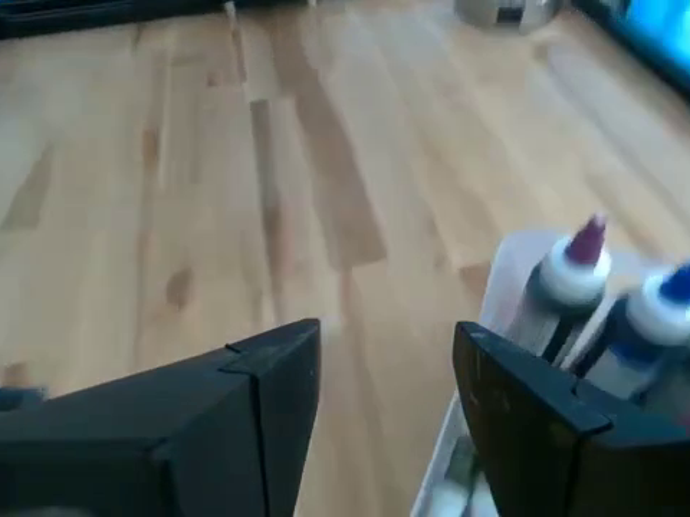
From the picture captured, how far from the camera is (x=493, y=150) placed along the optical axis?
0.405 meters

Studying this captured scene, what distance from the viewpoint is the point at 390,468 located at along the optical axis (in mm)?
249

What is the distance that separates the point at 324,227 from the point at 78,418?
0.312 metres

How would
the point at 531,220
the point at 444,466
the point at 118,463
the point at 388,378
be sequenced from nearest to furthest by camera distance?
the point at 118,463 < the point at 444,466 < the point at 388,378 < the point at 531,220

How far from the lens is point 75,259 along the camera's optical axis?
13.82 inches

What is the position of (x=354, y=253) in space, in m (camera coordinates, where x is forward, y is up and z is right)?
(0.342, 0.004, 0.007)

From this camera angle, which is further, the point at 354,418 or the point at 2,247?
the point at 2,247

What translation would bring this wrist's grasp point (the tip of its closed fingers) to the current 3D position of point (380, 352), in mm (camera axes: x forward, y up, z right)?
(183, -40, 11)

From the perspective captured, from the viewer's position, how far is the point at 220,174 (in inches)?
15.86

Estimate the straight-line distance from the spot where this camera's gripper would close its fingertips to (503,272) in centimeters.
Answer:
15.2

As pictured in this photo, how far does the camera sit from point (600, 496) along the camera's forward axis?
5.5 centimetres

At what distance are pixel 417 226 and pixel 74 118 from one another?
363 millimetres

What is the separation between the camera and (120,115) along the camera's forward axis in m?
0.465

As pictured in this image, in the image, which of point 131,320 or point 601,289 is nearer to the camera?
point 601,289

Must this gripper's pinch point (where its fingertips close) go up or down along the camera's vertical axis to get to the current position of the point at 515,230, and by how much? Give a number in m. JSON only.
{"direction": "up", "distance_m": 0.040}

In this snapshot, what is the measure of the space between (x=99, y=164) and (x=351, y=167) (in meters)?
0.226

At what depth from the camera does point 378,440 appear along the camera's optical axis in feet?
0.849

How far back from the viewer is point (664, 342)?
0.198 metres

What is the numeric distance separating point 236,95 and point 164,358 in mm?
291

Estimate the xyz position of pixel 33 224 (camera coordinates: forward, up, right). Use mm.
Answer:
(376, 27, -251)

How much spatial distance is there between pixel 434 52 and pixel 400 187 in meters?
0.219

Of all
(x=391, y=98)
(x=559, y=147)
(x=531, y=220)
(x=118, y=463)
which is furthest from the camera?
(x=391, y=98)

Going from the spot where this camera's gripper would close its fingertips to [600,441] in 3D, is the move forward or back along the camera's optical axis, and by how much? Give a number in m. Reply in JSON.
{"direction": "back", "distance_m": 0.053}

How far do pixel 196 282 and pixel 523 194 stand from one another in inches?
10.25

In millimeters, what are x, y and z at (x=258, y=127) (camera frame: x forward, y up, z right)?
(441, 124, -82)

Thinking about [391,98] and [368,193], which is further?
[391,98]

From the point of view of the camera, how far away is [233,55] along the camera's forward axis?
527mm
